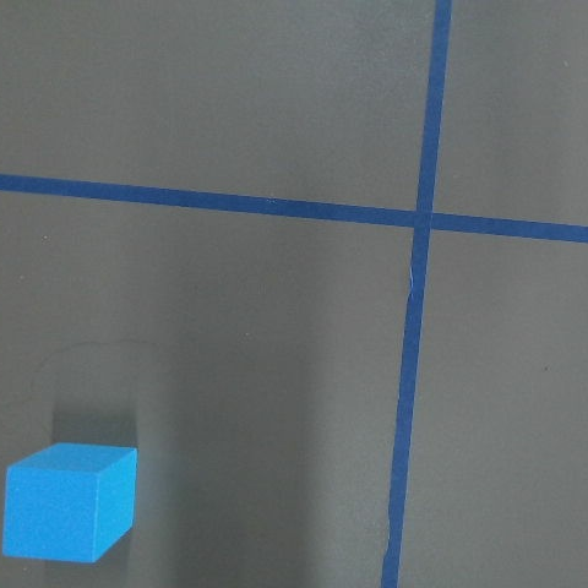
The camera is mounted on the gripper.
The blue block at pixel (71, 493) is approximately 7 cm in width.
